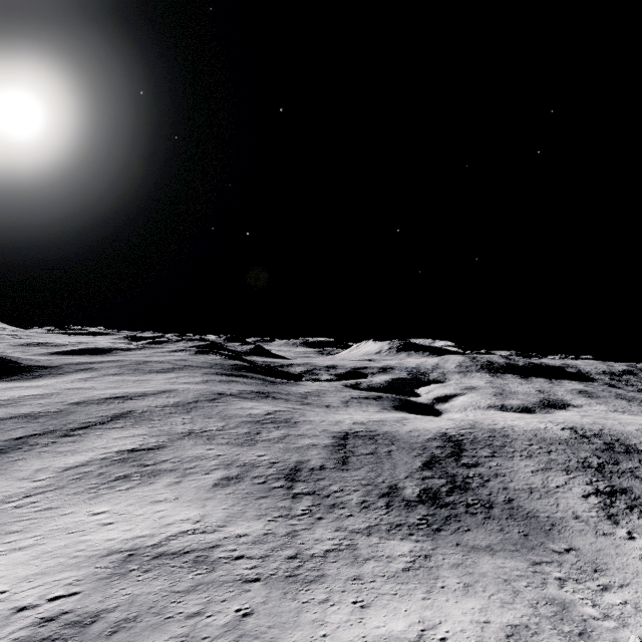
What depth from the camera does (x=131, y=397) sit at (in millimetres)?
76250

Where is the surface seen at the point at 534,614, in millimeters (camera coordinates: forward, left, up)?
(19609, -13022, -17924)

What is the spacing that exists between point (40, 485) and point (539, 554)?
50.2 metres

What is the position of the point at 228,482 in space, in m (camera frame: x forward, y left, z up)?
(35.38, 10.23, -17.74)

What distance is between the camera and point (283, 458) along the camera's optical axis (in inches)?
1705

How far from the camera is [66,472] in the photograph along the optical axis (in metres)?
38.2

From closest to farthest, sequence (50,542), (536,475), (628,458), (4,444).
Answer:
(50,542), (536,475), (4,444), (628,458)

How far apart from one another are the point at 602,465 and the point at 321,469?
42.7 meters

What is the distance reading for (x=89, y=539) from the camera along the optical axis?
23.2 meters

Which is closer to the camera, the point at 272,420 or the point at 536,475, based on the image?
the point at 536,475

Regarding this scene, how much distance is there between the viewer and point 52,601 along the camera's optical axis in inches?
650

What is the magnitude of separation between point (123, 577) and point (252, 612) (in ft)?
26.7

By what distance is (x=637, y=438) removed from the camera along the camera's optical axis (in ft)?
205

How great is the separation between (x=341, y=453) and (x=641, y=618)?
31399 mm

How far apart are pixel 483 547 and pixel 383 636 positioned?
54.2 feet

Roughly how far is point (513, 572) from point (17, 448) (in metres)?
62.0

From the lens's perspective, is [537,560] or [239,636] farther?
[537,560]

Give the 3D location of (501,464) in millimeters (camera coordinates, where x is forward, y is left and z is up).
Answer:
(46531, -26101, -20866)

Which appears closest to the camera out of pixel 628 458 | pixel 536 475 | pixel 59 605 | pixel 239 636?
pixel 239 636

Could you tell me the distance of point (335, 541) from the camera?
25.8m

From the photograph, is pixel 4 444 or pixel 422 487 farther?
pixel 4 444

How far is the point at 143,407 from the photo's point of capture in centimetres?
6806

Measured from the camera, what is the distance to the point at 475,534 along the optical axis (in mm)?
29703
